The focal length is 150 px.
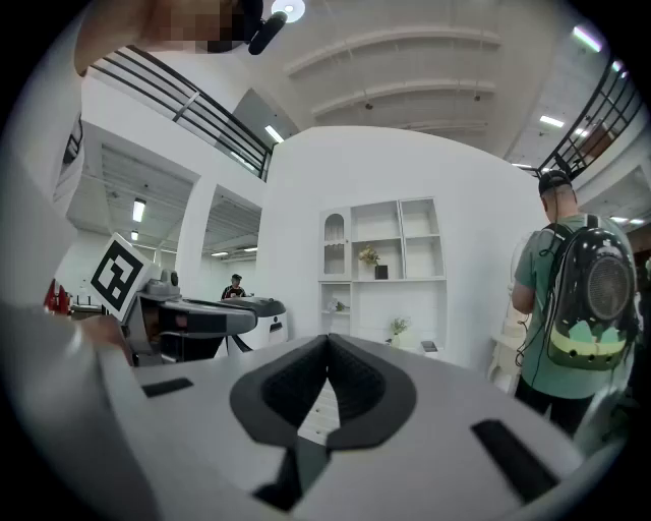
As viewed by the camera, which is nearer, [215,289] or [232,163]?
[232,163]

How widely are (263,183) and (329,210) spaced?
1.659 metres

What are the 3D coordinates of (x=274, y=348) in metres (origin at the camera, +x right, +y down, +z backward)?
(-0.031, 0.051, -0.078)

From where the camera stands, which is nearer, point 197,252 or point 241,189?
point 197,252

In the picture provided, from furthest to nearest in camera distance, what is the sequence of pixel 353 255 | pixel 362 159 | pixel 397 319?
pixel 362 159, pixel 353 255, pixel 397 319

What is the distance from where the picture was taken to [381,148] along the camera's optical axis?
1.526 m

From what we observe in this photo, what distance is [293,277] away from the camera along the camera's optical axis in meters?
1.725

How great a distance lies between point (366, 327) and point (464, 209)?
1.439m

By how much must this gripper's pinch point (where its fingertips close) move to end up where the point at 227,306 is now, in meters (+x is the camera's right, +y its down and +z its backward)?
(-0.110, 0.002, -0.050)

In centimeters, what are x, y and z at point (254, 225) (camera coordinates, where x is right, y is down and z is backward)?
(-168.2, -79.4, -329.5)

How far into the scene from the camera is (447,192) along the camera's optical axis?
47.01 inches

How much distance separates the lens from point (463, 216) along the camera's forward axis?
43.81 inches

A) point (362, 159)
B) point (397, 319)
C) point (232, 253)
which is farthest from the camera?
point (232, 253)

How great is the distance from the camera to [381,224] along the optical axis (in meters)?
1.415

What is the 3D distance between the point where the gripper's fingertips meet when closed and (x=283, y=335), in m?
1.583

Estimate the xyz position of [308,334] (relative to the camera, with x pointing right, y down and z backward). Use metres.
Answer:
(-0.204, 0.788, -1.528)

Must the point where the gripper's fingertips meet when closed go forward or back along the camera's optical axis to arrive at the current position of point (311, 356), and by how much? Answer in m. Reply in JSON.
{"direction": "back", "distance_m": 0.024}

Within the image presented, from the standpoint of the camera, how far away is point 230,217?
2831 millimetres

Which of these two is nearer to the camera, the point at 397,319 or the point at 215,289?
the point at 397,319

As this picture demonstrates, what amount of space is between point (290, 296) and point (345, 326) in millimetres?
716

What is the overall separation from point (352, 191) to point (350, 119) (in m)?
3.964

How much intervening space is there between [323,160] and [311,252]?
125.5cm

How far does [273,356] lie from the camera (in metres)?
0.069

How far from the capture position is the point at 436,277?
0.954 metres

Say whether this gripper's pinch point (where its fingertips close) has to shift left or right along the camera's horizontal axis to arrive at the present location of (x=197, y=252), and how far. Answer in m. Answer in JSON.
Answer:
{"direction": "left", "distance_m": 1.416}

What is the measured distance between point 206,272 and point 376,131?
265.09 inches

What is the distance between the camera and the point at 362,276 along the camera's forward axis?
1424mm
